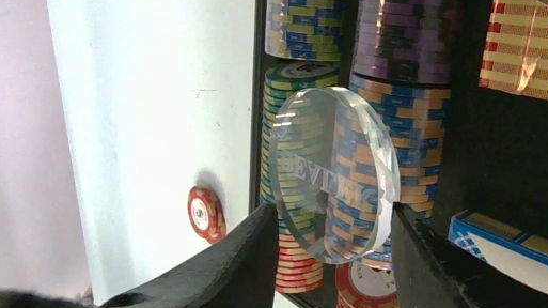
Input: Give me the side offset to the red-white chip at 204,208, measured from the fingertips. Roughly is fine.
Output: The side offset from the fingertips to the red-white chip at 204,208 works out to 10 centimetres left.
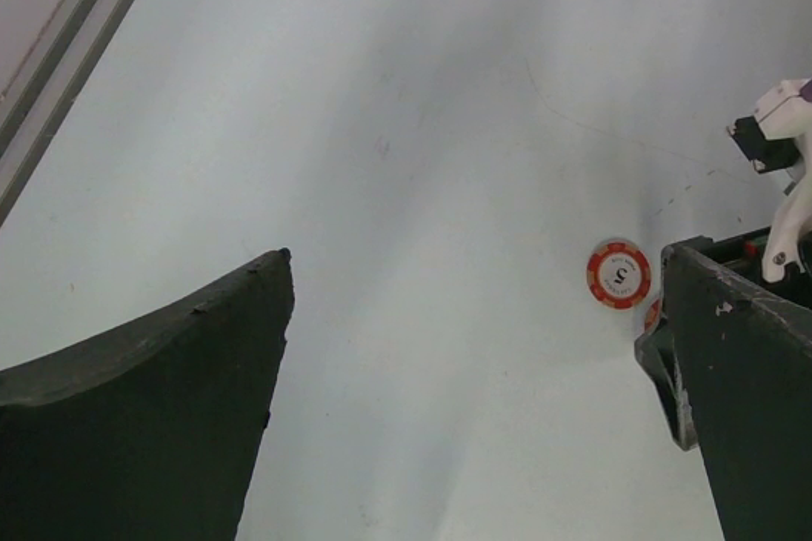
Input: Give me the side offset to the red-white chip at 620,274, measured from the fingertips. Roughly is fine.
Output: The side offset from the fingertips to the red-white chip at 620,274 works out to 8 centimetres right.
